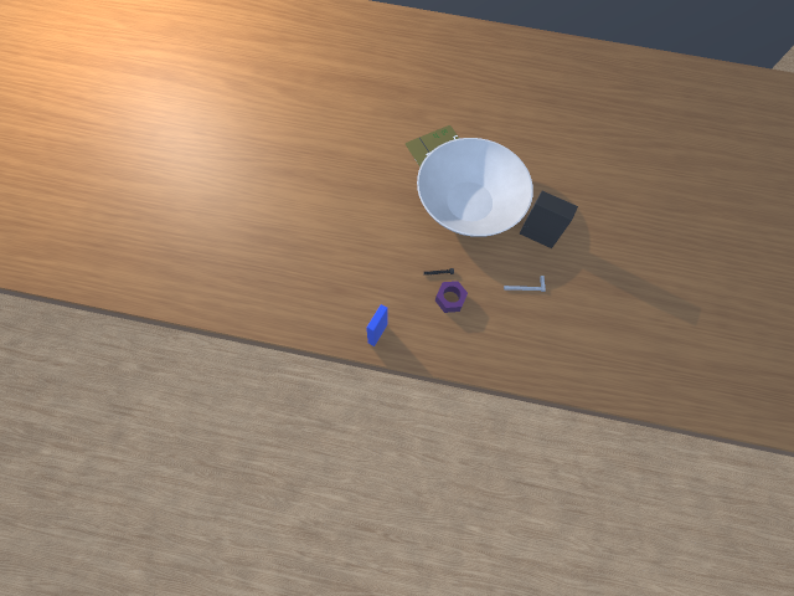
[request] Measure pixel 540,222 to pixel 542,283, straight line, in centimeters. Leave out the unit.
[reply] 9
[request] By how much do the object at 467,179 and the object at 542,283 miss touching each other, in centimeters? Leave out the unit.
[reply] 7
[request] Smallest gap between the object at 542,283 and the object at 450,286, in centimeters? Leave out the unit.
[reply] 6
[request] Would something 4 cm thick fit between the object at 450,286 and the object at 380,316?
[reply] yes
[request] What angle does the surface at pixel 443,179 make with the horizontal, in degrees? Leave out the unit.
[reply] 35
